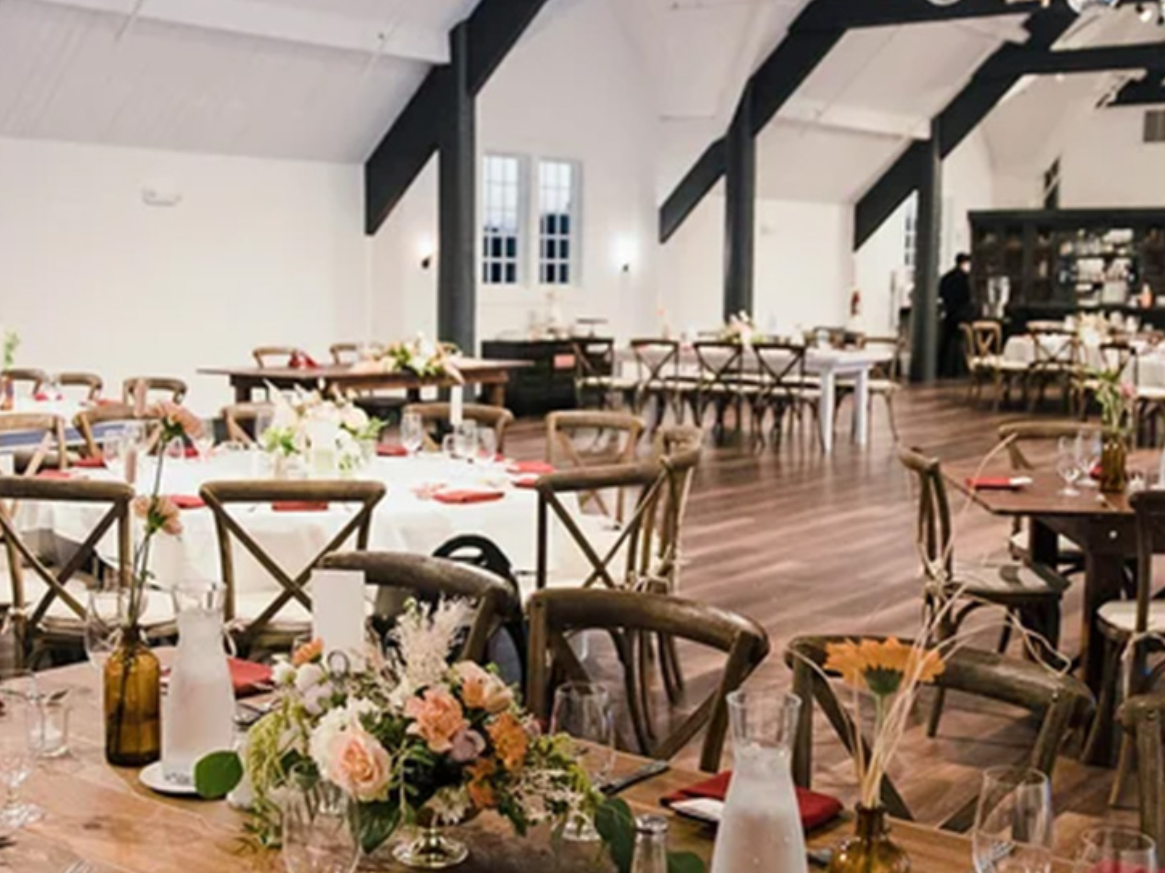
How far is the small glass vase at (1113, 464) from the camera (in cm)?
534.8
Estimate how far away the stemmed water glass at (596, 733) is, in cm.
234.0
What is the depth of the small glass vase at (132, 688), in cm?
244.1
